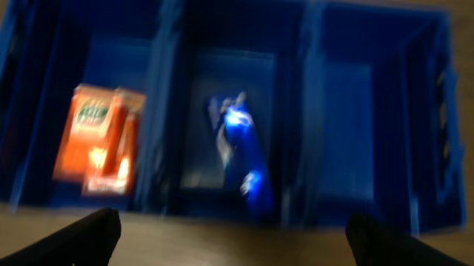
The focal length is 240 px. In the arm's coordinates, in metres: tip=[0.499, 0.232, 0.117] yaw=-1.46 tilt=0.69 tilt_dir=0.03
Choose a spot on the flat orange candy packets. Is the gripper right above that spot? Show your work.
Flat orange candy packets: at (100, 140)
Going straight down, the gripper lands at: (227, 194)
Error right in the image ≈ -0.095 m
Error up in the image ≈ 0.038 m
Image right, in the arm's axes = (cos(yaw), sin(yaw)) = (cos(-1.46), sin(-1.46)) = (0.111, -0.994)
Image up, in the arm's axes = (-sin(yaw), cos(yaw)) = (0.994, 0.111)
Move = error right × image right + error up × image up = -0.095 × (0.111, -0.994) + 0.038 × (0.994, 0.111) = (0.027, 0.099) m
Target = tip + move = (0.499, 0.232) + (0.027, 0.099) = (0.526, 0.331) m
Length of the move = √(0.027² + 0.099²) = 0.103 m
Lined up (within 0.02 m)? 0.103 ≥ 0.02, so no
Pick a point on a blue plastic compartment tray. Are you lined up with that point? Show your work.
Blue plastic compartment tray: at (370, 125)
Going straight down, the gripper lands at: (227, 194)
Error right in the image ≈ 0.140 m
Error up in the image ≈ 0.069 m
Image right, in the arm's axes = (cos(yaw), sin(yaw)) = (cos(-1.46), sin(-1.46)) = (0.111, -0.994)
Image up, in the arm's axes = (-sin(yaw), cos(yaw)) = (0.994, 0.111)
Move = error right × image right + error up × image up = 0.140 × (0.111, -0.994) + 0.069 × (0.994, 0.111) = (0.084, -0.132) m
Target = tip + move = (0.499, 0.232) + (0.084, -0.132) = (0.583, 0.100) m
Length of the move = √(0.084² + (-0.132)²) = 0.156 m
Lined up (within 0.02 m)? 0.156 ≥ 0.02, so no
